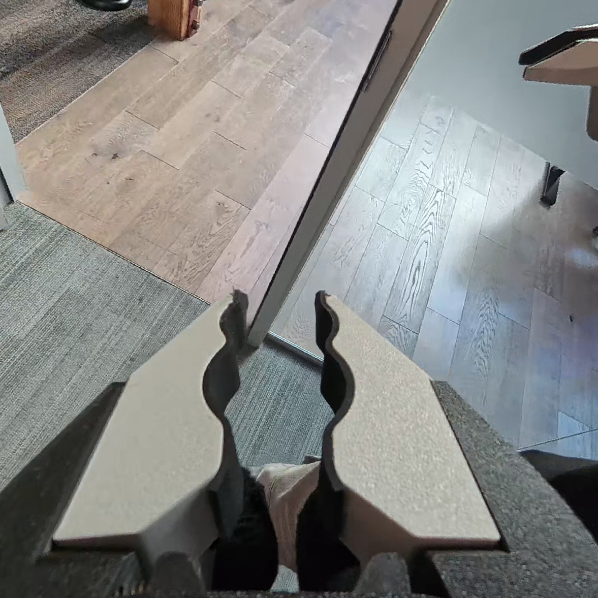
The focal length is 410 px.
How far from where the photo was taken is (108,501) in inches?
2.51

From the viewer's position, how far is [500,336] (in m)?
1.799

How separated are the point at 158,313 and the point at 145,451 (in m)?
1.360

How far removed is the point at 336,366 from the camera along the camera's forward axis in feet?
0.332

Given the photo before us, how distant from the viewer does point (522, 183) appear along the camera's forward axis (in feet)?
8.165

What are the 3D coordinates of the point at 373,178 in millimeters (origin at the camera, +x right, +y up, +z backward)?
(361, 560, -2087)

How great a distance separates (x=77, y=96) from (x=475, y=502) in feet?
6.907

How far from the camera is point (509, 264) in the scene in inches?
81.52

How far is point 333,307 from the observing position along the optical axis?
126mm

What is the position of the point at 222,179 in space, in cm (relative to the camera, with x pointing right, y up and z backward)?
(-32.2, 47.9, -176.5)

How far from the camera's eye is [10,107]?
1617mm

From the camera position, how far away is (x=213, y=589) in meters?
0.265

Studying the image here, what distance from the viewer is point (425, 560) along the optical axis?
5.9 cm

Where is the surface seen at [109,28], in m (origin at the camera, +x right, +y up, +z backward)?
(-0.890, 1.237, -2.043)
